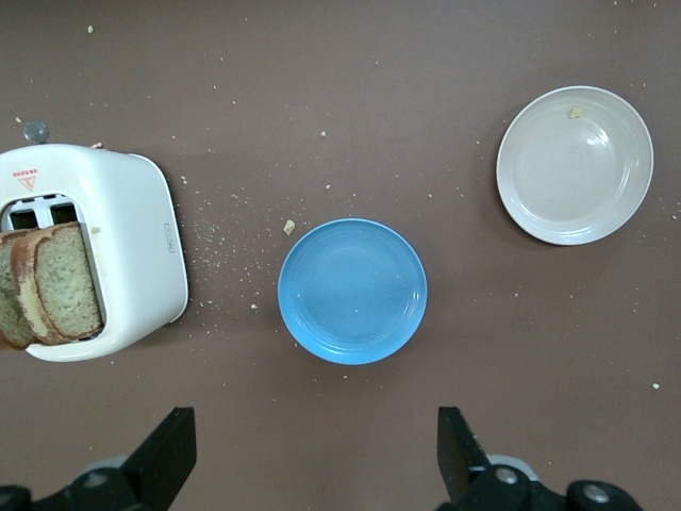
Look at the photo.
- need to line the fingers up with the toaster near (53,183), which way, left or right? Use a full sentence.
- To reach the toaster near (53,183), the hand has to go left.
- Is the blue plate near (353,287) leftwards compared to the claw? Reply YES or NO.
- NO
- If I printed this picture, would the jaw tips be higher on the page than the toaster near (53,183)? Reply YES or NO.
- NO.
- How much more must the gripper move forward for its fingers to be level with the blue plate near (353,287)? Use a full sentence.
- Moving straight along its axis, the tool tip reaches the level of the blue plate near (353,287) after 15.9in.
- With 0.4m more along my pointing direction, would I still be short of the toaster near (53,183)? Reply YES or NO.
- NO
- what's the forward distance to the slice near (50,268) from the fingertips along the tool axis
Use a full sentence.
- In the gripper's forward direction, the gap from the tips to the slice near (50,268) measures 8.0in.
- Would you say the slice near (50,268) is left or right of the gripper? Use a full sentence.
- The lateral correction needed for the slice near (50,268) is to the left.
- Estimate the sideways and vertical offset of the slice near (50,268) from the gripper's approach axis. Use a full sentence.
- In the gripper's frame, pointing the fingers straight at the slice near (50,268) calls for a shift of 9.9in to the left and 1.4in up.
